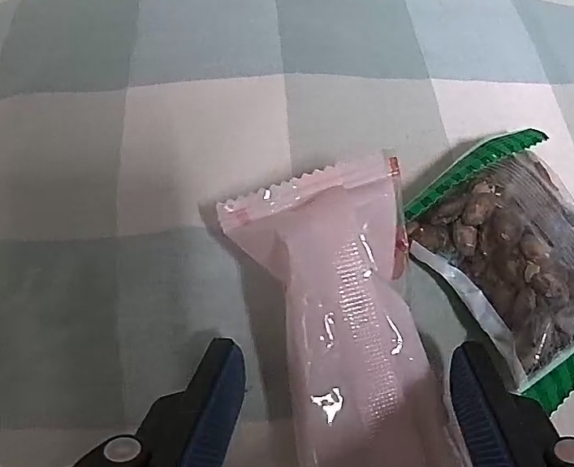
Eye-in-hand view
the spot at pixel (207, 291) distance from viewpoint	13.6 cm
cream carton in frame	No
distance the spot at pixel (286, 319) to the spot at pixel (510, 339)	6.0 cm
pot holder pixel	Not in the image
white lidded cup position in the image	White lidded cup not visible
